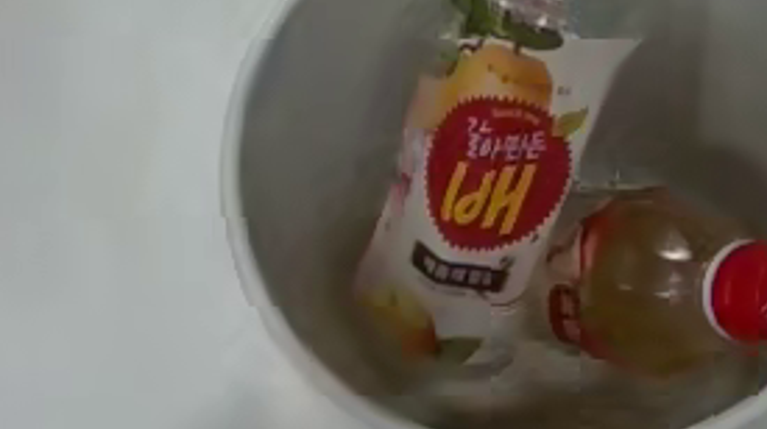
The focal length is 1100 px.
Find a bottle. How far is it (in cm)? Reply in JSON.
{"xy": [528, 45], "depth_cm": 35.5}
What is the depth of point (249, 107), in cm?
36.3
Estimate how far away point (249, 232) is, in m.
0.349
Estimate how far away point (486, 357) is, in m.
0.429
